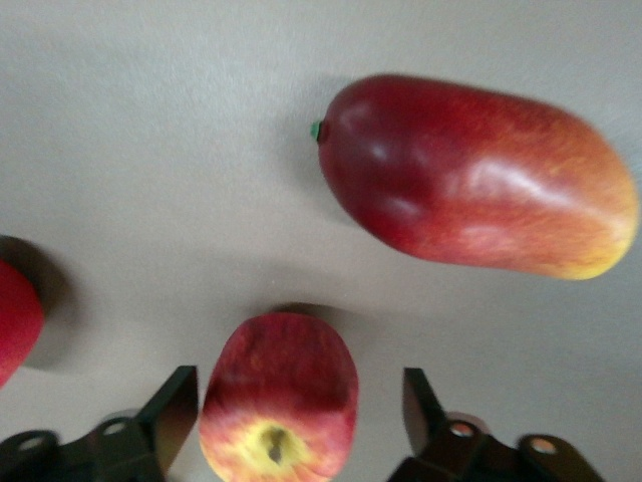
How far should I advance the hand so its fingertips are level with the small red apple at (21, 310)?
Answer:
0.8 inches
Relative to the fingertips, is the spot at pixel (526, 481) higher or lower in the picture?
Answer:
Lower
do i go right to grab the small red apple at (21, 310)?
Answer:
No
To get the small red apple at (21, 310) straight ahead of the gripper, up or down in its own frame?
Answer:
Up
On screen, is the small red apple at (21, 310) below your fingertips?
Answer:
No
